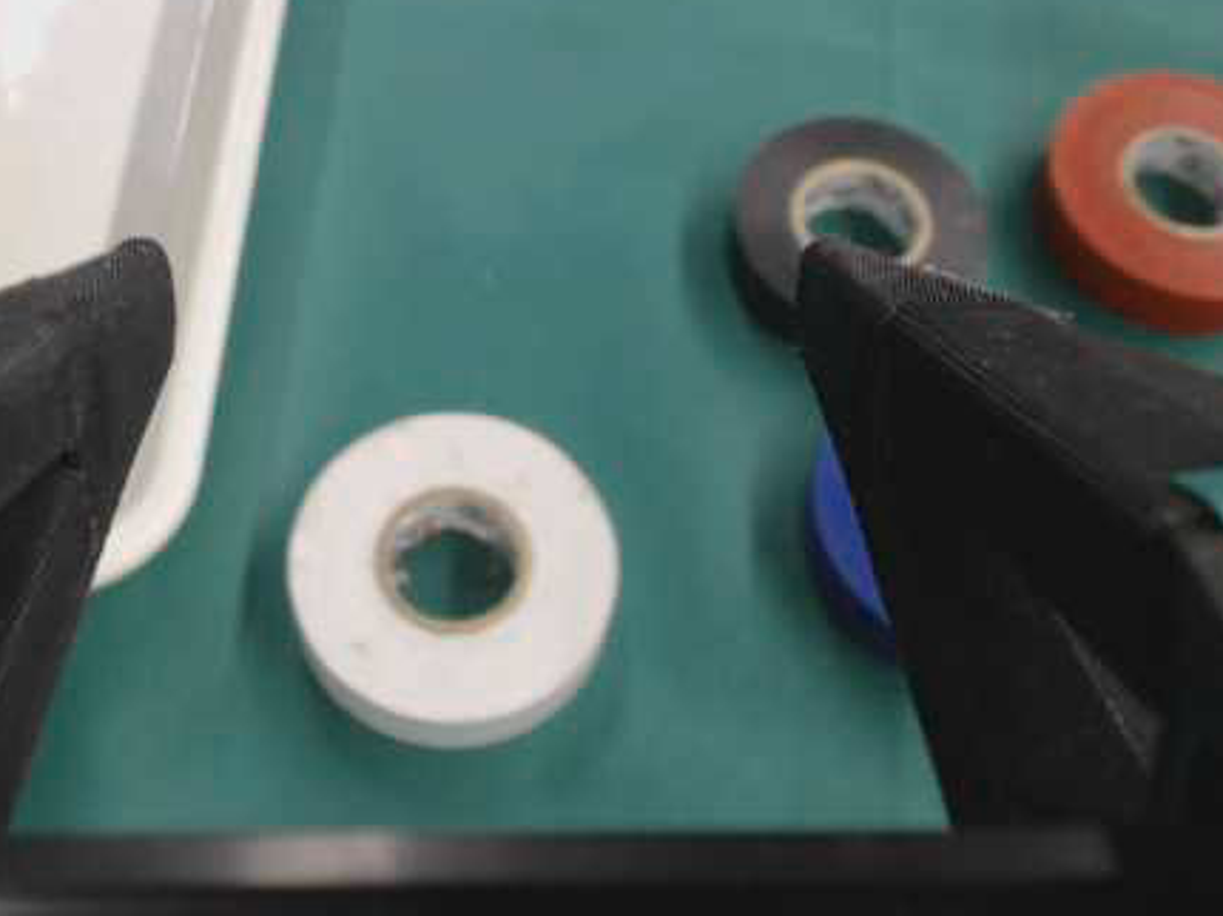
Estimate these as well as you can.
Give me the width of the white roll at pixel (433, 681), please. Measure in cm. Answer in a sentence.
Side to side, the width of the white roll at pixel (433, 681) is about 7.5 centimeters.

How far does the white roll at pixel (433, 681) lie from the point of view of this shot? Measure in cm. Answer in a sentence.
The camera is separated from the white roll at pixel (433, 681) by 40.2 centimeters.

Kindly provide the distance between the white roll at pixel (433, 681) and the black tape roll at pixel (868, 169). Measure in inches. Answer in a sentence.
Between the white roll at pixel (433, 681) and the black tape roll at pixel (868, 169), the distance is 7.2 inches.

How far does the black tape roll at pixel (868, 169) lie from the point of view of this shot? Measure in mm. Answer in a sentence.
The black tape roll at pixel (868, 169) is at a depth of 482 millimeters.

